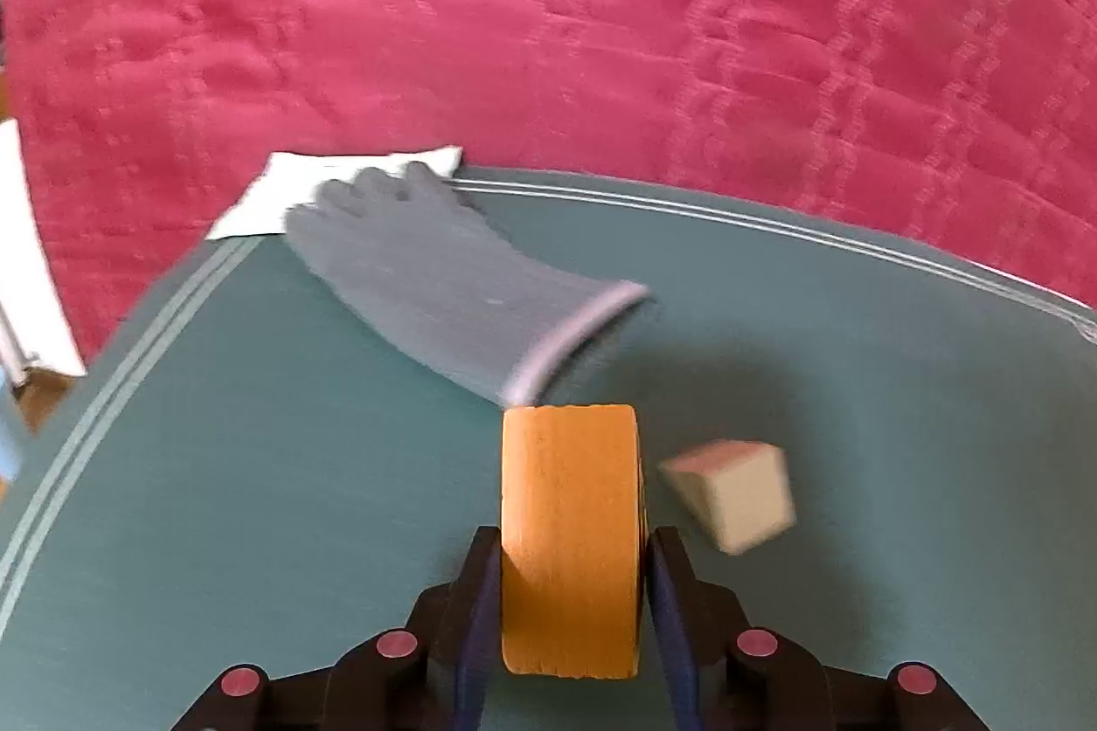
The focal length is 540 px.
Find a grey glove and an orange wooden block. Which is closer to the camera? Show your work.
Grey glove: pixel (415, 261), depth ≈ 22.1 cm
Orange wooden block: pixel (571, 466), depth ≈ 11.0 cm
Depths: 11.0 < 22.1
Closer: orange wooden block
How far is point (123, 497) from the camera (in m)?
0.14
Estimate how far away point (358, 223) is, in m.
0.24
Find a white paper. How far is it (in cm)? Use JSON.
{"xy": [289, 179], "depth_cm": 30.3}
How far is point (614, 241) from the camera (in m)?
0.28
